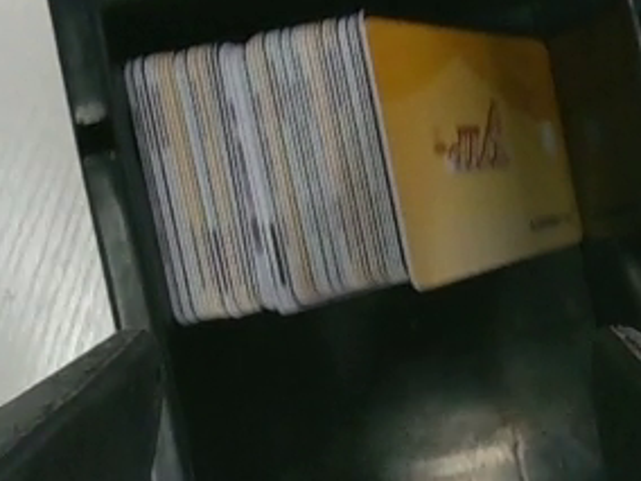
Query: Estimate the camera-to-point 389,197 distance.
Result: 19.4cm
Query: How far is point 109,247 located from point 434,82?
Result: 7.4cm
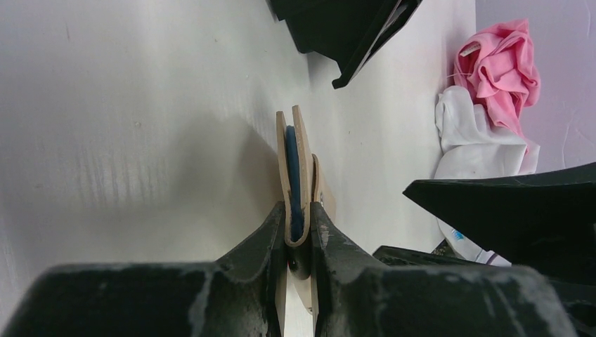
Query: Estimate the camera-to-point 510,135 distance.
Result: 38.4cm
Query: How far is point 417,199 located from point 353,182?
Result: 7.1cm
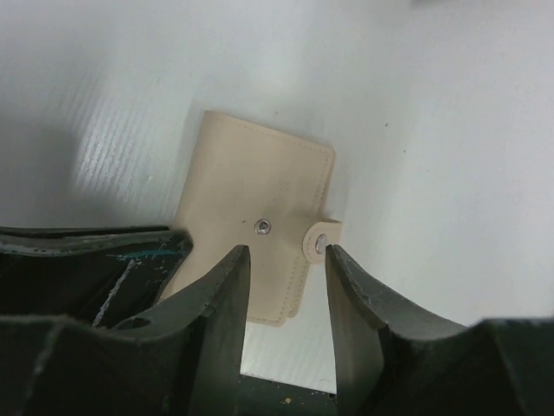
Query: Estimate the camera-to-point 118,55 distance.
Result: 19.5cm
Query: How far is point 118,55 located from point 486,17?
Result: 23.0cm
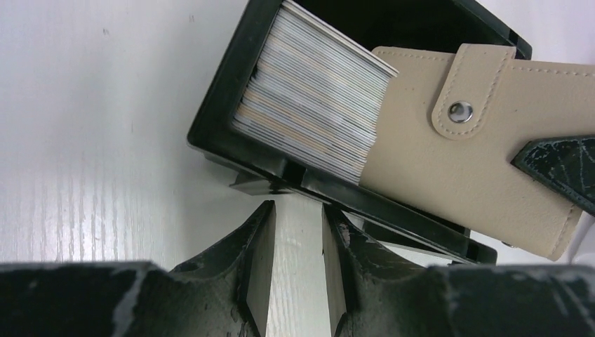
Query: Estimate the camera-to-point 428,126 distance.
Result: 13.6cm
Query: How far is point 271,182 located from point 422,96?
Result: 8.2cm
